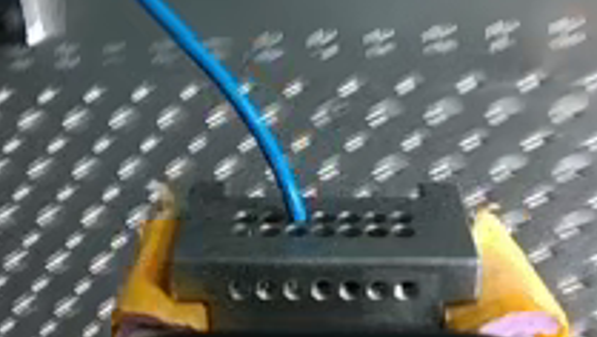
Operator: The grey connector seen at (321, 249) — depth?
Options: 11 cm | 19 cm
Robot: 11 cm
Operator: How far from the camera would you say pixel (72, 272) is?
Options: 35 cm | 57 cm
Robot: 35 cm
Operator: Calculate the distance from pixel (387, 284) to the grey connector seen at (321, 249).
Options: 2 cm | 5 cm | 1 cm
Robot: 1 cm
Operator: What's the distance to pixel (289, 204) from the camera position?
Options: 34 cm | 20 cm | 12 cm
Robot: 12 cm
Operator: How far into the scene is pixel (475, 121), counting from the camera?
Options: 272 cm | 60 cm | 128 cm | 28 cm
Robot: 28 cm
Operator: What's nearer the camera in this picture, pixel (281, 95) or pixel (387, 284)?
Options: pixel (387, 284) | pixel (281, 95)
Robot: pixel (387, 284)
